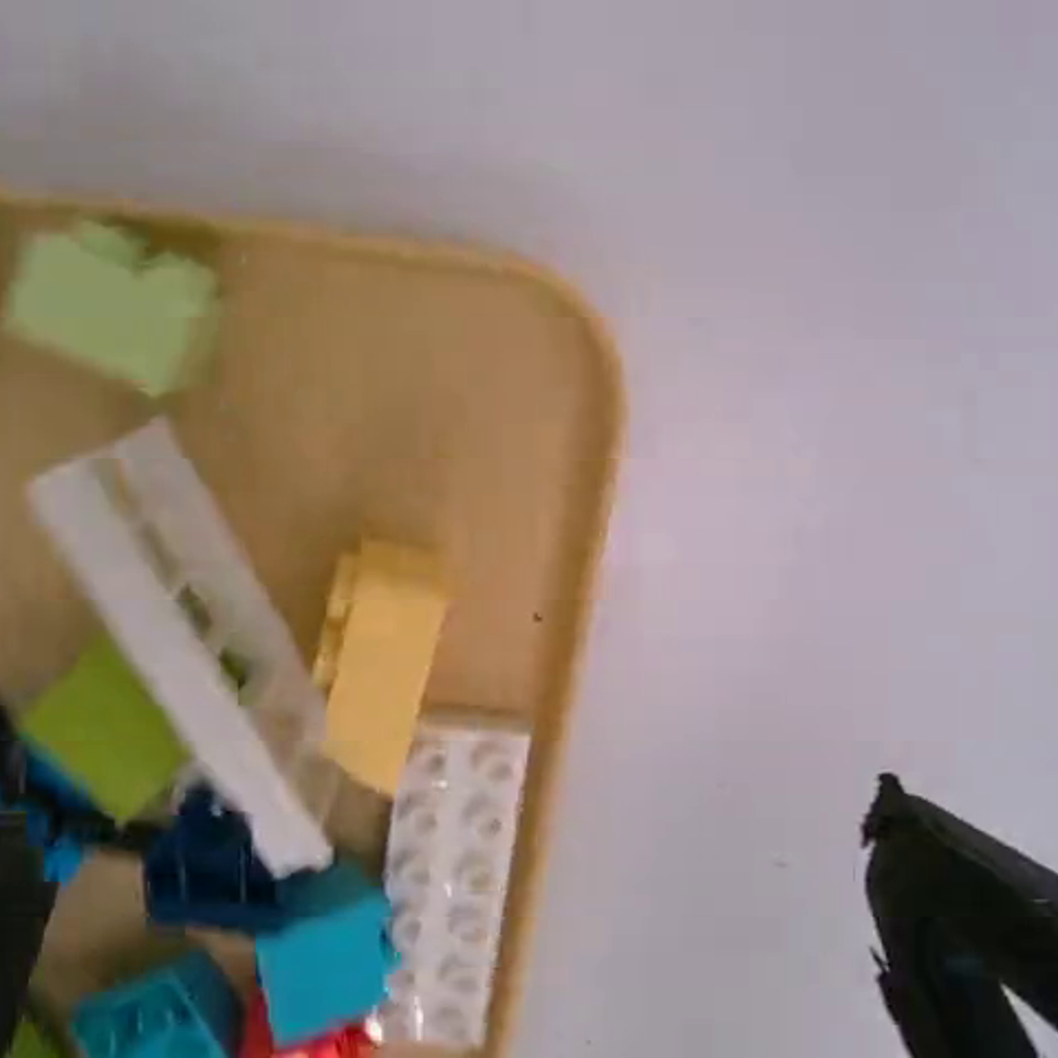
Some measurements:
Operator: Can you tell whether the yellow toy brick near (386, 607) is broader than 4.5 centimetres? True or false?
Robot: False.
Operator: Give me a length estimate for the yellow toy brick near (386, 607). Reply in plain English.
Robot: Estimated 5.1 centimetres.
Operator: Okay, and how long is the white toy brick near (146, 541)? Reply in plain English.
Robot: close to 9.1 centimetres
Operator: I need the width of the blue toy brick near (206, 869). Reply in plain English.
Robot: Around 2.6 centimetres across.
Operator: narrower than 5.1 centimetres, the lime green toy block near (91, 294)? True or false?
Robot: True.
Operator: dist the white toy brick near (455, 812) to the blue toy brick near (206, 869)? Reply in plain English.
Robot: Straight line: 6.2 centimetres.
